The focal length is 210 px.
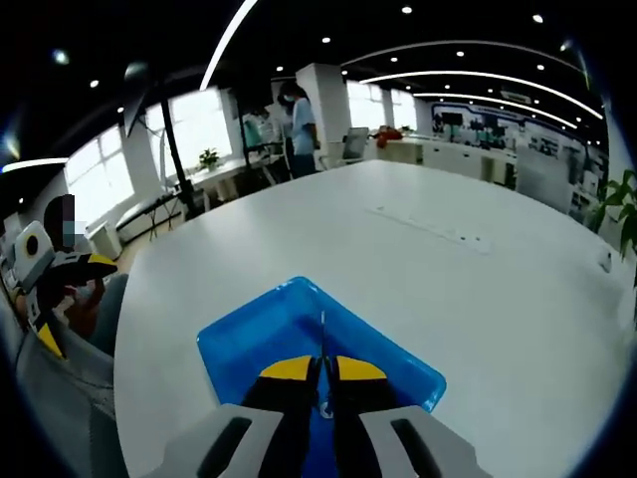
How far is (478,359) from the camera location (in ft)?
0.47

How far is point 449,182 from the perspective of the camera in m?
0.60

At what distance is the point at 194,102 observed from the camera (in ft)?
9.11

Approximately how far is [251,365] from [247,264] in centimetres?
19.1

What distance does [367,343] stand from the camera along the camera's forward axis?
0.15 metres

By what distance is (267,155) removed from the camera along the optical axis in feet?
6.89

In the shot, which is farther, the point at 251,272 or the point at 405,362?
the point at 251,272

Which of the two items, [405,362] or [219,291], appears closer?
[405,362]

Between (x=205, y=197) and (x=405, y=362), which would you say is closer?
(x=405, y=362)

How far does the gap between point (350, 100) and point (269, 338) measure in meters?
5.57

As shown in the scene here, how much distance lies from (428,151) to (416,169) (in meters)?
1.80

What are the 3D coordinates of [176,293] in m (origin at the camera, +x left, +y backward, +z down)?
(0.243, -0.292, 0.065)

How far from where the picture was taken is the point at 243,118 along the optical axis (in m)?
1.49

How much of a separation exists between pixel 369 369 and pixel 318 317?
4.58 inches

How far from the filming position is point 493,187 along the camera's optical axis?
559mm

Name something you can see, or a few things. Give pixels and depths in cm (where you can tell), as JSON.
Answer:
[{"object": "container", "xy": [261, 334], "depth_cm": 19.6}, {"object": "tweezers", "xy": [321, 344]}]

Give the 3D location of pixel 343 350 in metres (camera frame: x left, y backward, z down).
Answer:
(-0.021, -0.181, 0.088)

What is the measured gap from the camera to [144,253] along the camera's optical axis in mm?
463
